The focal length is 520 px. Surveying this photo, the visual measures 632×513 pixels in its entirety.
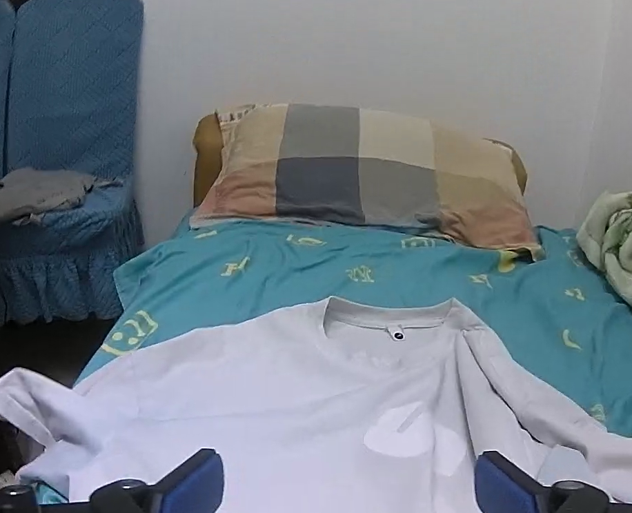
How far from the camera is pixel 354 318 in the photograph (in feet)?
2.064

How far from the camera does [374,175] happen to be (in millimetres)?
1124

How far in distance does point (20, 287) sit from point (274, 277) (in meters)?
0.627

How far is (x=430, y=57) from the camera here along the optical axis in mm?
1370

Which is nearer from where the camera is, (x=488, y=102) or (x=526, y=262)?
(x=526, y=262)

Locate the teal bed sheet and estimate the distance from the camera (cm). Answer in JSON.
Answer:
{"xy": [539, 297], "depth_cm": 82.2}

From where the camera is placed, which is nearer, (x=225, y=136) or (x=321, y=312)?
(x=321, y=312)

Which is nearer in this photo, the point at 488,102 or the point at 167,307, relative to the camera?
the point at 167,307

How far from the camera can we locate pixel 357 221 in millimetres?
1048

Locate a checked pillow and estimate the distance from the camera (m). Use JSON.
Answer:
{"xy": [367, 173], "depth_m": 1.125}

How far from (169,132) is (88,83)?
277 millimetres

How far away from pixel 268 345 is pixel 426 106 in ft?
3.530

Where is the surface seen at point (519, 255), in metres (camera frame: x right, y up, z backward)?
(0.422, 0.011, -1.022)

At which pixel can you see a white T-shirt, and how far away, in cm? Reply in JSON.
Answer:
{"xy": [291, 428], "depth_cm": 41.1}

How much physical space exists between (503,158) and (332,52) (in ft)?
1.782

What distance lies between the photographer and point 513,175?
50.24 inches

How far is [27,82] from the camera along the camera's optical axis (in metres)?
1.210

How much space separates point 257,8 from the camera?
1302mm

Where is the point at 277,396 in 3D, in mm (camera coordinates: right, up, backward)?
(-36, -129, -464)

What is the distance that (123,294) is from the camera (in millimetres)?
822

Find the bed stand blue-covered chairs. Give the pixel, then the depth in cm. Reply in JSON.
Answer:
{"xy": [63, 132], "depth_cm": 127.4}
